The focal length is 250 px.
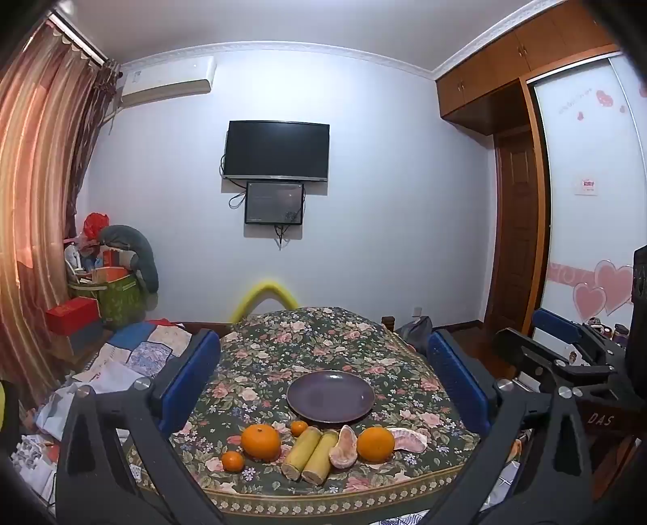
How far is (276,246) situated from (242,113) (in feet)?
3.430

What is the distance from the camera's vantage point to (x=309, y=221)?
1.756 m

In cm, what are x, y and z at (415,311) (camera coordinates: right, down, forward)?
(80.0, 44.7, 205.6)

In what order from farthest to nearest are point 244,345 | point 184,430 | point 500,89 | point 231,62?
1. point 231,62
2. point 500,89
3. point 244,345
4. point 184,430

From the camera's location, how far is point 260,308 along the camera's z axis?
174.8cm

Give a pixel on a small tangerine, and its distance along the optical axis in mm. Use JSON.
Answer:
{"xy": [233, 460], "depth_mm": 268}

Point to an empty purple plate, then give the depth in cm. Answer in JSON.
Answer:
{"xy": [330, 396], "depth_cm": 50.7}

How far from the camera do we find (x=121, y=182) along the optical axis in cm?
140.6

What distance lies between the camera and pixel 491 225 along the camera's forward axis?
209.0 centimetres

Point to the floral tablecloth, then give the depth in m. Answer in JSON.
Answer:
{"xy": [324, 335], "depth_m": 0.881}

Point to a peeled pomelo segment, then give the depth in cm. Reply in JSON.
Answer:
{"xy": [344, 446], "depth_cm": 32.4}

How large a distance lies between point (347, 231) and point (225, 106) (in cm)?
134.9

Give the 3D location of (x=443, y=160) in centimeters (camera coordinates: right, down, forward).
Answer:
(105.7, -88.5, 190.7)

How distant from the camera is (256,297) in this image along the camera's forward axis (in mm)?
1730

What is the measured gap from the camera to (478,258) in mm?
2132

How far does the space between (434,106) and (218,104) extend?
186.8 cm

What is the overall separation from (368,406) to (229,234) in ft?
4.934

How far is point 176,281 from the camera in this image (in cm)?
161.1

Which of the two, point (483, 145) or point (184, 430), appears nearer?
point (184, 430)

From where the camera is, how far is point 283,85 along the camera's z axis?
61.63 inches

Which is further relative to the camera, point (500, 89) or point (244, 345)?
point (500, 89)

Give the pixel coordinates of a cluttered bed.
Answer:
(121, 364)
